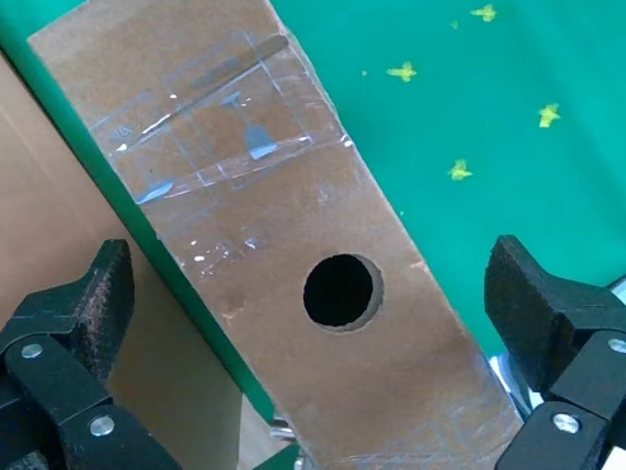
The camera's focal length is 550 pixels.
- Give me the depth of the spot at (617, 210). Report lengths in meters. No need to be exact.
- Roughly 0.42 m.
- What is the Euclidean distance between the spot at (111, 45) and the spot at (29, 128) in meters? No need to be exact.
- Best guess: 0.21 m.
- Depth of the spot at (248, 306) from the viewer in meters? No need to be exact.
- 0.14 m.
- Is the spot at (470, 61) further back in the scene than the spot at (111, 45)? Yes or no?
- yes
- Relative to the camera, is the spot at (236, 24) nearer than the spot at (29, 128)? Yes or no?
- yes
